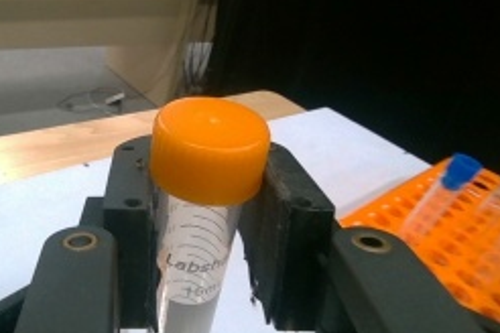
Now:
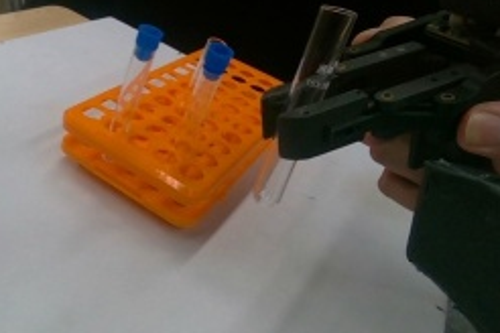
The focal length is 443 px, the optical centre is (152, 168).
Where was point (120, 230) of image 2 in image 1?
out of view
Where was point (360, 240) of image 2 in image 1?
out of view
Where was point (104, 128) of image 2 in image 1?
hidden
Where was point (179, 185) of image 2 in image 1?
hidden
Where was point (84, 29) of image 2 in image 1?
[304, 120]
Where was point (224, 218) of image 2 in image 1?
out of view
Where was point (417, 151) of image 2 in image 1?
out of view
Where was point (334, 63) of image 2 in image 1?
out of view
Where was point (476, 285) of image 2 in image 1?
on the gripper
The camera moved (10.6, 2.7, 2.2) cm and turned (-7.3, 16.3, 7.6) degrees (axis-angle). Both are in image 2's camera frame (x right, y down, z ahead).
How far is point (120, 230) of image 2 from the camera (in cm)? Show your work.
Match in image 1: out of view, so can't triangulate
Depth by eye ≈ 31.5 cm
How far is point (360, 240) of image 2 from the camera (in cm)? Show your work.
Match in image 1: out of view, so can't triangulate
Depth by eye ≈ 36.8 cm
